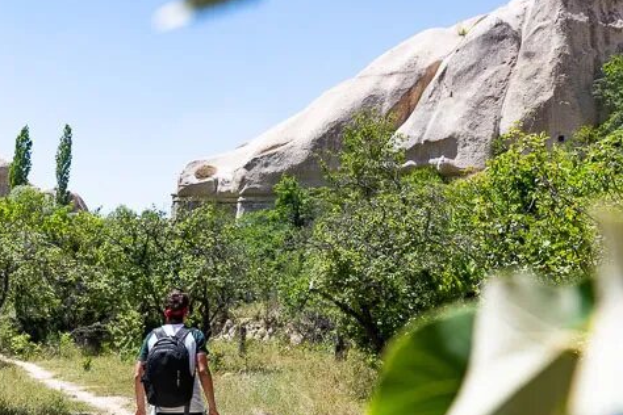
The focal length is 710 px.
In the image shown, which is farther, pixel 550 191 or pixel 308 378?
pixel 308 378

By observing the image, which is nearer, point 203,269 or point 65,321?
point 203,269

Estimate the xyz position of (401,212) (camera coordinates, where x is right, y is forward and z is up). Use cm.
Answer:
(166, 1389, -11)

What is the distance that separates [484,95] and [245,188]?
11.7 meters

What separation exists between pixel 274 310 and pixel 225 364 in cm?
628

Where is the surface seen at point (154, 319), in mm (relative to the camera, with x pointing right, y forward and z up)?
(-4060, 17980, -2912)

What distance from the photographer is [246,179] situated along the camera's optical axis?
3564 cm

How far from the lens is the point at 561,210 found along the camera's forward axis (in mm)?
7783

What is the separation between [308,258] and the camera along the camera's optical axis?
1650cm

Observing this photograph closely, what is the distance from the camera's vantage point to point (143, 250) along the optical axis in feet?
58.7

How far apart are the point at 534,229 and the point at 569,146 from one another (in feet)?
57.1

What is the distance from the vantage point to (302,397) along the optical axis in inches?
453

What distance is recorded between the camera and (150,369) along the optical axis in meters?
5.13

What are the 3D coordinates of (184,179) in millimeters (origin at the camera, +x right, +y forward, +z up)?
(-7083, 39392, 1570)

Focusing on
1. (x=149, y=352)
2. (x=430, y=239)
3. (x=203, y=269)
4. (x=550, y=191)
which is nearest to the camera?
(x=149, y=352)

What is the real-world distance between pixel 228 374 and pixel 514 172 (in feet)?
24.6

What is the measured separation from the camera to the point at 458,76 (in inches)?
1336

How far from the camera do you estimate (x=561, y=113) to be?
31678mm

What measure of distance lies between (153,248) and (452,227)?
8.43 metres

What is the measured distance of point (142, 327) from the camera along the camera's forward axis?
18.0m

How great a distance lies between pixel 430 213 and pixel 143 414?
8.71m

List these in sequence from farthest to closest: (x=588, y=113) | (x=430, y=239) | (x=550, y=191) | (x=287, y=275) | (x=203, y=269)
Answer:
(x=588, y=113) > (x=287, y=275) > (x=203, y=269) > (x=430, y=239) > (x=550, y=191)

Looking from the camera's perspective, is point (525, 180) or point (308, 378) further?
point (308, 378)
